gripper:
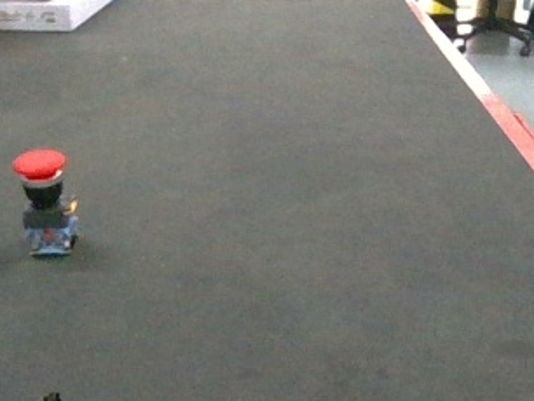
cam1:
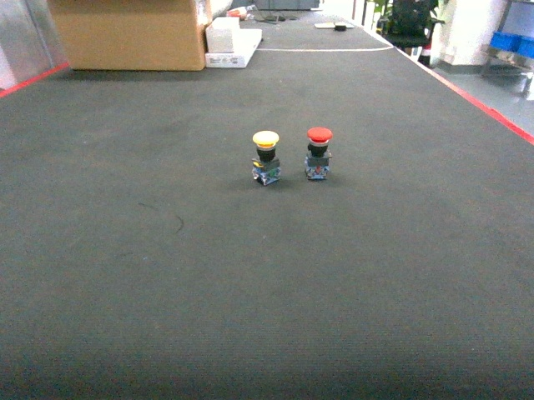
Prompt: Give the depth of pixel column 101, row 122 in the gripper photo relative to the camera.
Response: 33.2 inches

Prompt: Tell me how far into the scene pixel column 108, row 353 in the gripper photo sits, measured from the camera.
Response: 17.6 inches

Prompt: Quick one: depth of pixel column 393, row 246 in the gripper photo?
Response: 22.8 inches

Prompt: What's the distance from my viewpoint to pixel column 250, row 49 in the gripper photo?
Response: 44.4 inches

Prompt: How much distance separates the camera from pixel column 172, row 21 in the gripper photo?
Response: 51.3 inches

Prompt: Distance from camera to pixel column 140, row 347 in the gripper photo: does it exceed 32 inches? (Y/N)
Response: N

